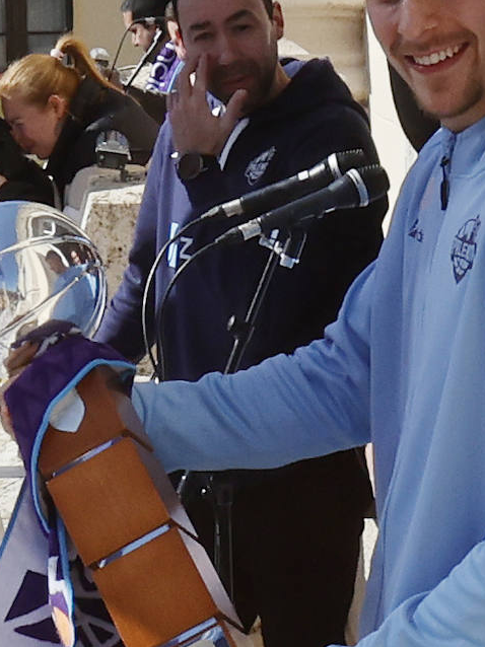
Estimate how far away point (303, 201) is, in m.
2.420
